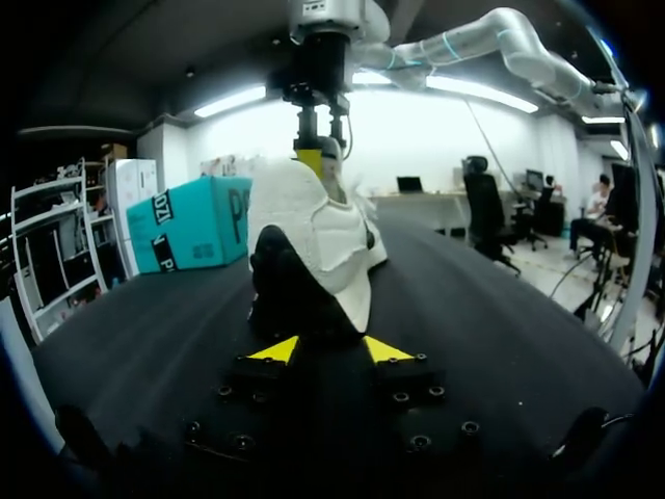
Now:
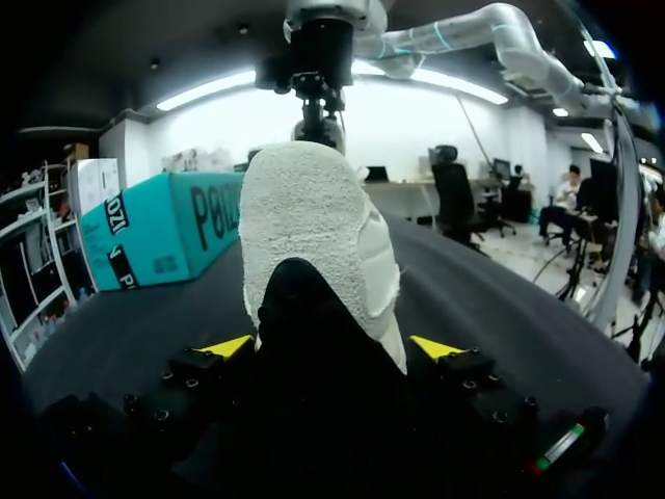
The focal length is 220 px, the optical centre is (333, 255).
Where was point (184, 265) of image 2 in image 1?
[219, 253]
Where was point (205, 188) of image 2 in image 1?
[240, 191]
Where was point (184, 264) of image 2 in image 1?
[219, 252]
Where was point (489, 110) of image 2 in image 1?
[521, 120]
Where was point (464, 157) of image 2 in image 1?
[495, 168]
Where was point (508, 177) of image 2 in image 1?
[541, 188]
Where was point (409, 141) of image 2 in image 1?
[443, 152]
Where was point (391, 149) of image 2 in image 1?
[425, 159]
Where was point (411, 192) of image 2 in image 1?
[445, 203]
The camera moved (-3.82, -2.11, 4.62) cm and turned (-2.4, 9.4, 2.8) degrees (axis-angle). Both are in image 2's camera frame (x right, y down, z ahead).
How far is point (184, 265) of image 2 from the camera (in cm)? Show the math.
In image 1: (219, 253)
Lens distortion: too large to triangulate
Depth ~ 25.8 cm
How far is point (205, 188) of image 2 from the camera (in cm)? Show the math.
In image 1: (240, 191)
Lens distortion: too large to triangulate
Depth ~ 32.3 cm
